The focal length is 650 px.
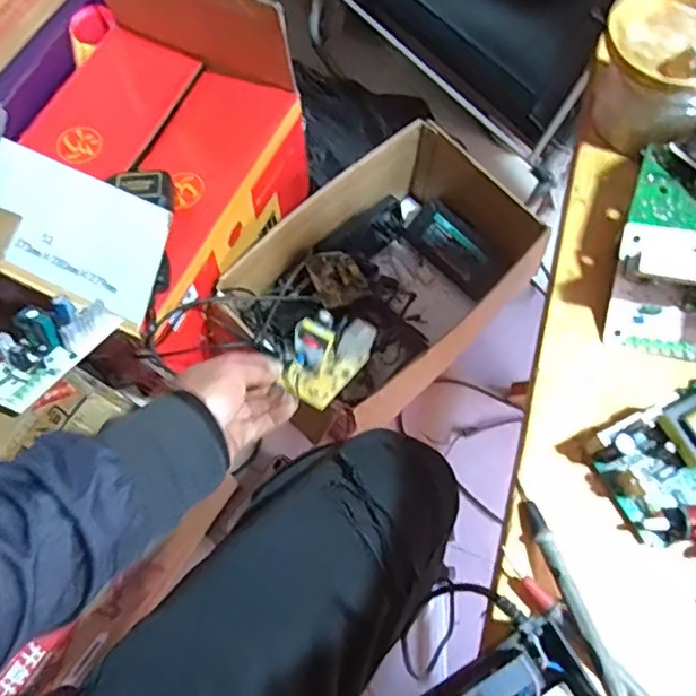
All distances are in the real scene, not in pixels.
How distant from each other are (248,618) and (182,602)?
0.058m

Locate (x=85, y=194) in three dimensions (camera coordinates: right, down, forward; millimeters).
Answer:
(-292, -170, 723)

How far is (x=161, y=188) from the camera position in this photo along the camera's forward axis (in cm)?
76.0

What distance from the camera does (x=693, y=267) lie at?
1.245 feet

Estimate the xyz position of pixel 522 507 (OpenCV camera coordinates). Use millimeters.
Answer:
(101, 93, 378)

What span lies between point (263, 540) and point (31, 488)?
6.83 inches

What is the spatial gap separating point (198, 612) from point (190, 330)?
1.397 ft

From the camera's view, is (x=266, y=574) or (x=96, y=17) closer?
(x=266, y=574)

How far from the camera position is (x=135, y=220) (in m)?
0.702

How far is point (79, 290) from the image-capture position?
723 mm

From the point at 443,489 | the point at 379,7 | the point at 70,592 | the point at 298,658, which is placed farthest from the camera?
the point at 379,7

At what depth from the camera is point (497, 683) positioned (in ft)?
0.979

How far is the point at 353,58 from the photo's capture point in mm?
1186

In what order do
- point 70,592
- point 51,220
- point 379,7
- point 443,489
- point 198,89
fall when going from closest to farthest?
point 70,592 → point 443,489 → point 51,220 → point 198,89 → point 379,7

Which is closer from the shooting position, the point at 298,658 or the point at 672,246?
the point at 672,246

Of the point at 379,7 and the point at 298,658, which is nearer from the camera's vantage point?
the point at 298,658

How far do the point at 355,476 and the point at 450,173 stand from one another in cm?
61.3

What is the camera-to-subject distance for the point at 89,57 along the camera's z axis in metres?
0.864

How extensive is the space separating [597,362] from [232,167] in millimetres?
545

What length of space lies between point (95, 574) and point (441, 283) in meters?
0.739

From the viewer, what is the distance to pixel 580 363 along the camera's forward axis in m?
0.417

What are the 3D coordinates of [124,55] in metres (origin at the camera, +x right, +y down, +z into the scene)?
(-0.296, -0.387, 0.863)

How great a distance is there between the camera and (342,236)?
3.184ft
